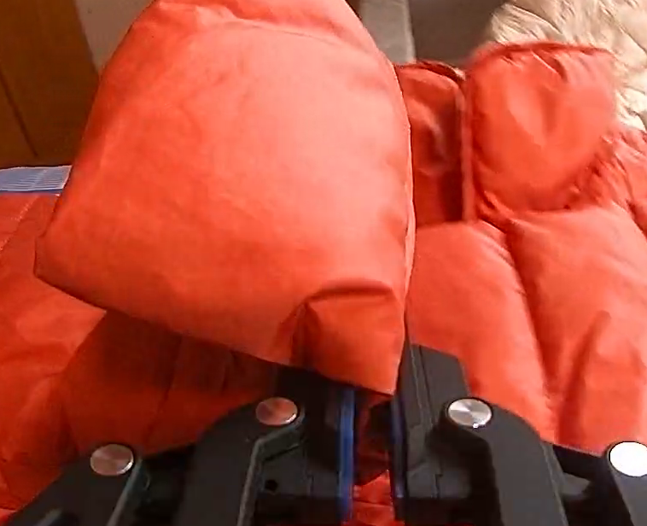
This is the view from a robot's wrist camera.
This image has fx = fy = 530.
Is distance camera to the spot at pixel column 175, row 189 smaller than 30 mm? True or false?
false
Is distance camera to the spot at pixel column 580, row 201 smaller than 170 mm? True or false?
false
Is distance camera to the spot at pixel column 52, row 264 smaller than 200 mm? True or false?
true
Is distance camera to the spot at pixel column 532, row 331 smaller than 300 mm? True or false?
true
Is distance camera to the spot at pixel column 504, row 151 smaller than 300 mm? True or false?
true
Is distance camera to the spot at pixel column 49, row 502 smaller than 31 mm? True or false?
false
